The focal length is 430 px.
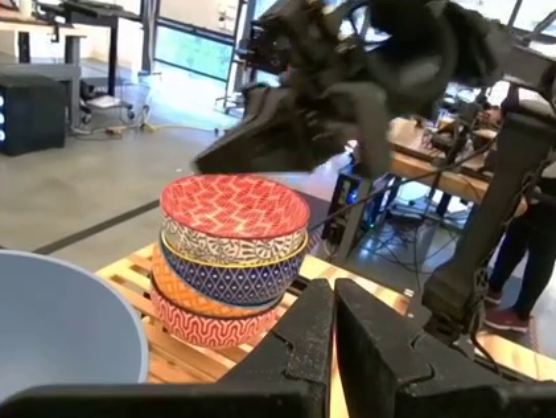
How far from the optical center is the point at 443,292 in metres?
0.646

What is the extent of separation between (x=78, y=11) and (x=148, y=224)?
2.173 metres

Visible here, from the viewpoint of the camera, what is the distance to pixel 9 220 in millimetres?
2296

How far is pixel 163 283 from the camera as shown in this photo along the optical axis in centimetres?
33.9

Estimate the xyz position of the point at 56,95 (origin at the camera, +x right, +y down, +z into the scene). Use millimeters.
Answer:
(-1618, -823, 3192)

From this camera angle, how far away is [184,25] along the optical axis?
5.215m

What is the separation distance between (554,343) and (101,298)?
9.244ft

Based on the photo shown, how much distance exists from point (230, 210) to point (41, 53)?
409.2cm

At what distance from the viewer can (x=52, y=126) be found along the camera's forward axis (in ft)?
10.659

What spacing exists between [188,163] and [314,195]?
112.8 centimetres

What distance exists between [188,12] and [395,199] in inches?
138.84

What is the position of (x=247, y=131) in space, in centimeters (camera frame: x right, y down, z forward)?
(-2.2, -5.6, 31.4)

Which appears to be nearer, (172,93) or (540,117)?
(540,117)

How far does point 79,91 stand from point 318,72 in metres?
4.134

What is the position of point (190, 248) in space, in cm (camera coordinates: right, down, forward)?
(-6.1, 2.8, 30.1)

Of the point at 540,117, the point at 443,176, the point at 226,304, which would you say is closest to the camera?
the point at 226,304

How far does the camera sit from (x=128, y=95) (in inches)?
170.78

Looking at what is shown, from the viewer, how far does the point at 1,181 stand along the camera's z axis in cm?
265.6

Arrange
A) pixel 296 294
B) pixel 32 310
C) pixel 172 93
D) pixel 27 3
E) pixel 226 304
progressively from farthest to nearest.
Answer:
pixel 172 93 > pixel 27 3 > pixel 296 294 > pixel 226 304 > pixel 32 310

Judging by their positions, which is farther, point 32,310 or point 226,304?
point 226,304

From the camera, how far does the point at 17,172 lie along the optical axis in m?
2.819

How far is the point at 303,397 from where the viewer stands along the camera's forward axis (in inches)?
1.34

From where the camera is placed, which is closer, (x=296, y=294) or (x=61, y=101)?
(x=296, y=294)
